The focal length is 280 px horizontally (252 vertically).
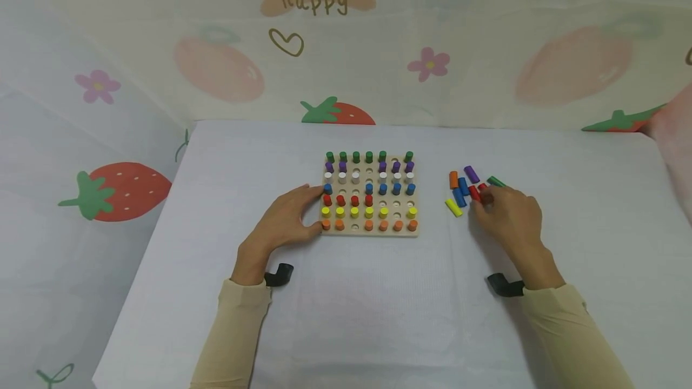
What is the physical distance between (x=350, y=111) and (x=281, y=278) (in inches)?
15.75

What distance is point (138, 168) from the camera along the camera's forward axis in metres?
0.628

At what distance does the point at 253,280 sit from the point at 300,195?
180mm

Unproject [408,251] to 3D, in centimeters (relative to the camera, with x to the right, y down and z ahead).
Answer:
(10.8, 11.9, 51.6)

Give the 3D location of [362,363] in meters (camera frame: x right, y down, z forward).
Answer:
(0.019, 0.298, 0.440)

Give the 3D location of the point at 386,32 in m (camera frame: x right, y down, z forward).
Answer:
(0.057, -0.279, 0.431)

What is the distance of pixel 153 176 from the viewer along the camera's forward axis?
0.668 meters

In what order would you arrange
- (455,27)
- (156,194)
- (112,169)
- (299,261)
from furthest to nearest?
(156,194), (112,169), (299,261), (455,27)

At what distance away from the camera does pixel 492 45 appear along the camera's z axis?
1.399 ft

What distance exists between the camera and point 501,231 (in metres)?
0.427

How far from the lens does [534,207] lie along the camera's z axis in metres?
0.455

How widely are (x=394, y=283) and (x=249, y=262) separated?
9.86 inches

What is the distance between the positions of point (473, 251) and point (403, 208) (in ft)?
0.501

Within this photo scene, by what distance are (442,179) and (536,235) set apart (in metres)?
0.197

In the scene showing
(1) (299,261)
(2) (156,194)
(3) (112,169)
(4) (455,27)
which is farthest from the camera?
(2) (156,194)

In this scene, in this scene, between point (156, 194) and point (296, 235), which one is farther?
point (156, 194)

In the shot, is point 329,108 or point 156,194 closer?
point 329,108

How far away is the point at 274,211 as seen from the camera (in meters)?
0.486

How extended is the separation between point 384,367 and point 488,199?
0.362 m

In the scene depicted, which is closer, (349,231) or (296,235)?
(296,235)

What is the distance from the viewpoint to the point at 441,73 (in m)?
0.489

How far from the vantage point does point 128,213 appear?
0.659m

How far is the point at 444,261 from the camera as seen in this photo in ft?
1.656
